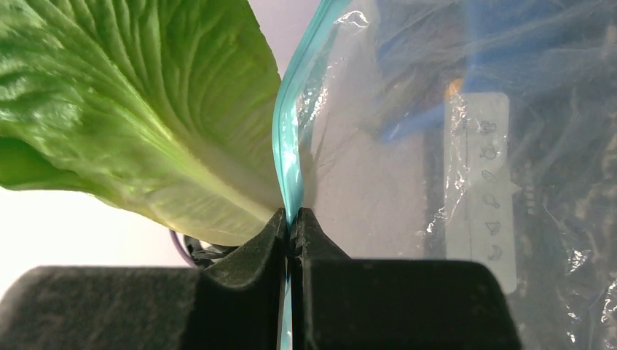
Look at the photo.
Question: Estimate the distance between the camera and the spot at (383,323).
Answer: 3.1 centimeters

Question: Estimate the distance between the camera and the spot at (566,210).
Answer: 25.8 centimeters

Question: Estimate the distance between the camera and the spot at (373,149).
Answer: 33.1 centimeters

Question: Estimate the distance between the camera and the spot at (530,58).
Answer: 28.3 centimeters

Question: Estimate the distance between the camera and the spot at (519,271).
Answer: 26.2 centimeters

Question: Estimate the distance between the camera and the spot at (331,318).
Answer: 3.2 centimeters

